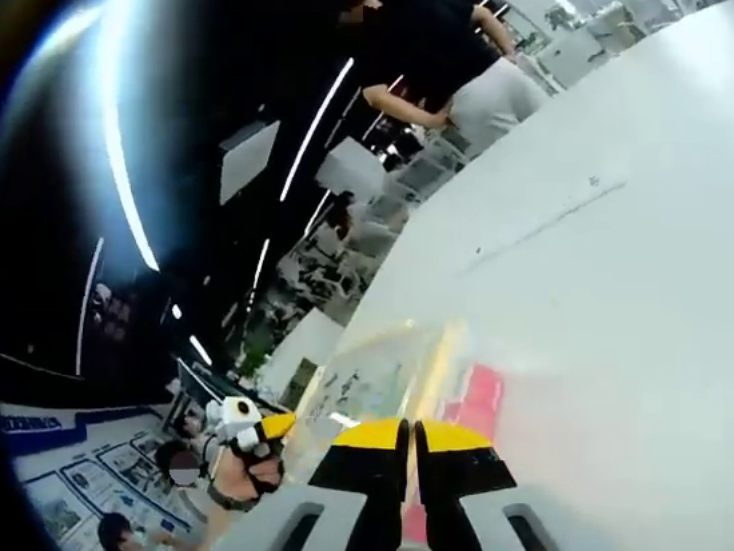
I'd like the distance from the camera to the surface at column 479, row 127.
99.6 centimetres

I'd like the distance from the camera to the surface at column 387, row 324.
54.3 centimetres

I'd like the distance from the camera to the surface at column 481, row 311.
30.6 centimetres

I'd like the distance from the camera to the surface at column 322, row 320.
230.7 centimetres

I'd like the distance from the camera to the surface at column 296, row 264.
530.9 centimetres

I'd like the distance from the camera to the surface at column 565, row 108.
44.1 centimetres

